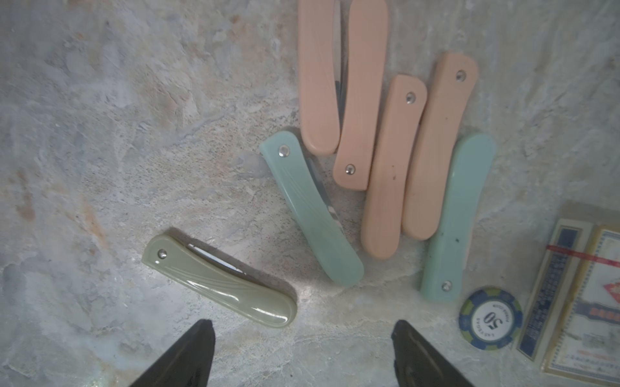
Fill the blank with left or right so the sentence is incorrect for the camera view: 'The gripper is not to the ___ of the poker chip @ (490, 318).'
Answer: left
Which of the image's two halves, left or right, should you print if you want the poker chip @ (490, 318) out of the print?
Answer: left
